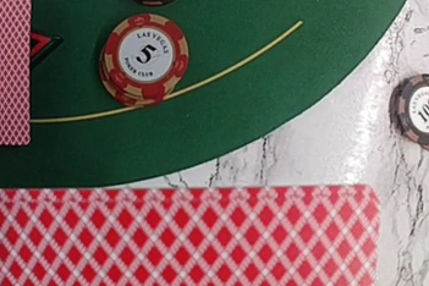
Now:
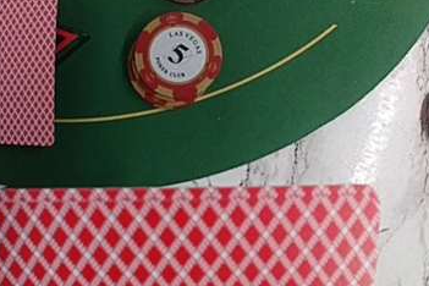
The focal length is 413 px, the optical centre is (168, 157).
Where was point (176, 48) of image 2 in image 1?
[144, 48]
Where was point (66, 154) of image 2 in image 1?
[42, 153]
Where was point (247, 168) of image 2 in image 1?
[216, 162]
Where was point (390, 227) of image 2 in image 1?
hidden
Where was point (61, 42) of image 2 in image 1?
[35, 45]
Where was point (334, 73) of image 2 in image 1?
[300, 69]
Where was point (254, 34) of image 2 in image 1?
[221, 33]
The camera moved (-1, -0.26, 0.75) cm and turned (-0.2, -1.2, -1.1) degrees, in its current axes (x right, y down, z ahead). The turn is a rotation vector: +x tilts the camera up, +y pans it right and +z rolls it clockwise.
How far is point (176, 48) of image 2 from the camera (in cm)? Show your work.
Same point in image 1: (144, 48)
Lens distortion: small
Without the rotation = (144, 48) rotated by (0.2, 1.2, 1.1) degrees = (155, 46)
Disparity in x = 155 − 176 = -21 px
Pixels from centre = 155 − 168 = -13 px
Depth = (focal length × move right − pixels from centre × move ahead) / disparity = (413 × (-1) − (-13) × 0.75) / (-21) = (-413 − (-9.75)) / (-21) = -403.25 / (-21) = 19.2 cm
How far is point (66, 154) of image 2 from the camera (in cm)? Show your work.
Same point in image 1: (42, 153)
Lens distortion: too large to triangulate
Depth by eye ≈ 20.5 cm
